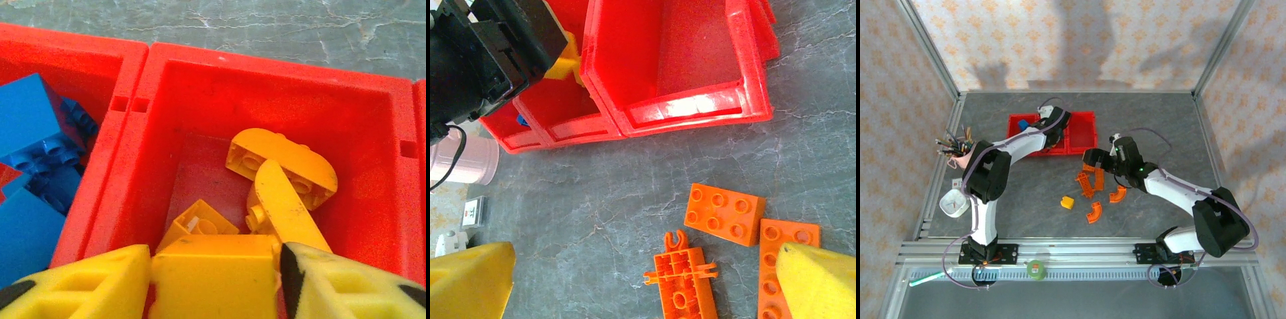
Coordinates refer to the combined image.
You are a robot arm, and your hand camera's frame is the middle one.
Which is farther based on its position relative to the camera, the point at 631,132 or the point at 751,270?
the point at 631,132

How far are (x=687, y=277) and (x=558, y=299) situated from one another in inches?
7.57

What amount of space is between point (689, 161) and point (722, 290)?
0.325ft

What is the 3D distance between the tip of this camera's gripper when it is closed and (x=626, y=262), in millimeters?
163

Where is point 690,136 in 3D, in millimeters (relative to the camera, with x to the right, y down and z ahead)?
(39, -18, 222)

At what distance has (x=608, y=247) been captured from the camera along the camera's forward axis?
0.260m

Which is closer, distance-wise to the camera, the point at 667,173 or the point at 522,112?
the point at 667,173

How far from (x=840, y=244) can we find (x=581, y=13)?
13.44 inches

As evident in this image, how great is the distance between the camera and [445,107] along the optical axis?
0.529 ft

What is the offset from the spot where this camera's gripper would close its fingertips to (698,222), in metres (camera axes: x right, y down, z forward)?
(0.036, 0.010, 0.087)

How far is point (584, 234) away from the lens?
0.288 meters

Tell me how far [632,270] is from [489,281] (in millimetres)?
174

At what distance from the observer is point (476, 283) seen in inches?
2.87

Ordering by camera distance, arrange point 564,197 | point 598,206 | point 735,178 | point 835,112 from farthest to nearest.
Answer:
point 564,197 > point 598,206 > point 735,178 > point 835,112

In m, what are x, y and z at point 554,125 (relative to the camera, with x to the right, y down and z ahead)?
(-0.101, -0.035, 0.285)

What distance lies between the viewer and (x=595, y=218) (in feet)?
0.922

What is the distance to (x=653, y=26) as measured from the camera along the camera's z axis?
0.256 metres

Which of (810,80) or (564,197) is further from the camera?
(564,197)

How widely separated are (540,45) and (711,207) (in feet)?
0.548

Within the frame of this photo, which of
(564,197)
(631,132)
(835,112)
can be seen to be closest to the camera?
(835,112)

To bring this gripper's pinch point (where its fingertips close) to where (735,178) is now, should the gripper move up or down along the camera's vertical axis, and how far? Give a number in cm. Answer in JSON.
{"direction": "up", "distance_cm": 2.0}

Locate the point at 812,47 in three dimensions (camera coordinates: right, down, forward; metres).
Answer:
(0.112, -0.074, 0.173)

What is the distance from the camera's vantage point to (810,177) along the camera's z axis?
16.0 centimetres

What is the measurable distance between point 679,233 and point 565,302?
181 millimetres

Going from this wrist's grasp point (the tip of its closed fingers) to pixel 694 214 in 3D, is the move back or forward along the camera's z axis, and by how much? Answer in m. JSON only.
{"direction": "forward", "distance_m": 0.091}

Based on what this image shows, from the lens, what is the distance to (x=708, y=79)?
220mm

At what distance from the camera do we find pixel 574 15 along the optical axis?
12.50 inches
